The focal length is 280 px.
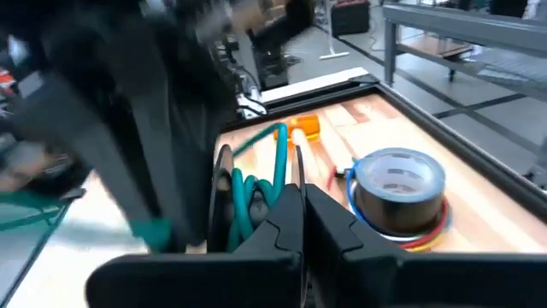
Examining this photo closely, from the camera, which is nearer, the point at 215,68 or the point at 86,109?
the point at 86,109

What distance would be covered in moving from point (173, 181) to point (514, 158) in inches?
75.29

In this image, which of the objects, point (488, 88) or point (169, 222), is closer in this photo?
point (169, 222)

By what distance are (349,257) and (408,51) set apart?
2.212 meters

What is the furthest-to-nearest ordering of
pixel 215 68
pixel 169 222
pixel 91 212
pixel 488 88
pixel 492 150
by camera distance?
pixel 488 88, pixel 492 150, pixel 91 212, pixel 215 68, pixel 169 222

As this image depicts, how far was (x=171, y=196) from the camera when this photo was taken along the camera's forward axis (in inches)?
3.53

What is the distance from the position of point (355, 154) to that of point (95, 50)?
46.9cm

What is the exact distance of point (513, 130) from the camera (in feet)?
5.405

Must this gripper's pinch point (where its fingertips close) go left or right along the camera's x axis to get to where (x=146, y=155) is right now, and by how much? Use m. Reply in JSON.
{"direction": "left", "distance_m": 0.054}

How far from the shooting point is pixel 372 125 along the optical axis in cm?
58.4

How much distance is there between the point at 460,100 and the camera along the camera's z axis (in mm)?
2031

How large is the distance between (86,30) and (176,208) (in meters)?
0.081

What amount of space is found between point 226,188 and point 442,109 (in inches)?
89.05

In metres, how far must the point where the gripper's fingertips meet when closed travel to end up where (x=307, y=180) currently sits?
0.345

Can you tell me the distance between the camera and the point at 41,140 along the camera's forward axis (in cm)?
13.1

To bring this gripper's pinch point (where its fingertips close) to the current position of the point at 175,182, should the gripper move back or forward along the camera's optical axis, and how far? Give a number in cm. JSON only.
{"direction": "back", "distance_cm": 1.8}

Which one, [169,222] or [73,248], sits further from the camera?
[73,248]

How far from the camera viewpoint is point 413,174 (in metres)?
0.373

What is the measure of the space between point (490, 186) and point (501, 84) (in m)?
1.229

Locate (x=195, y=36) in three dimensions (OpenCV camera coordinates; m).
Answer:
(-0.033, -0.049, 0.118)

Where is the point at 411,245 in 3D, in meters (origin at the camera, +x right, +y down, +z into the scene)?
(0.170, 0.116, 0.336)

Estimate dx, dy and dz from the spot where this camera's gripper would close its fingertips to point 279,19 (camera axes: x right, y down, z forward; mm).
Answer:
(-7, -88, 36)

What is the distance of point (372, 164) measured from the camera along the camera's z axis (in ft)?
1.251

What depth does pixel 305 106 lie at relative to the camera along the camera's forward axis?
2.264ft

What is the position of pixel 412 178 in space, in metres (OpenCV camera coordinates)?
(0.189, 0.036, 0.371)

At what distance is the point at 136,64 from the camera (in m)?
0.100

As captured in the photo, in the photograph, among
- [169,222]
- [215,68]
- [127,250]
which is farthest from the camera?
[127,250]
